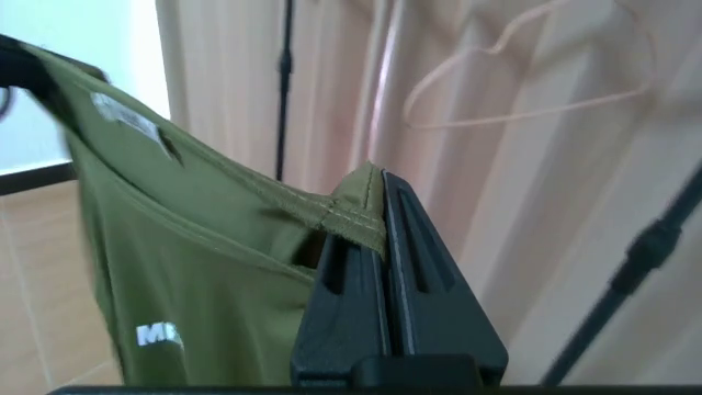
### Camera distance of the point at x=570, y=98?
About 575 mm.

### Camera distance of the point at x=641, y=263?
About 379 mm.

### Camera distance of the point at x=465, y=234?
About 788 mm.

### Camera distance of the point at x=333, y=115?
About 869 mm.

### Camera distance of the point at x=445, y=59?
About 682 mm.

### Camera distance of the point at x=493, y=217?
About 740 mm.

